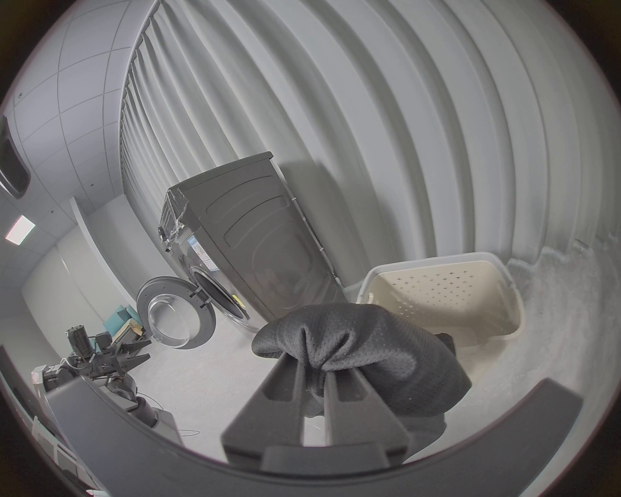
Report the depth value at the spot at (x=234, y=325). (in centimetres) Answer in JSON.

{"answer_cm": 85.5}

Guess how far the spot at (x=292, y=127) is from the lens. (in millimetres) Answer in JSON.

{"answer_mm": 650}

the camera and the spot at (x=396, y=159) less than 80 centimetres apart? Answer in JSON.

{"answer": true}

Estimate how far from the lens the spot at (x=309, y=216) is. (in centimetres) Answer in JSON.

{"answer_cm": 78.7}

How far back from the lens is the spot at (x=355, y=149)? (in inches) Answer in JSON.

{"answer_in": 24.1}

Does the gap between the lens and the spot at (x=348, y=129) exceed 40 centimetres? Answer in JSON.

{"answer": true}

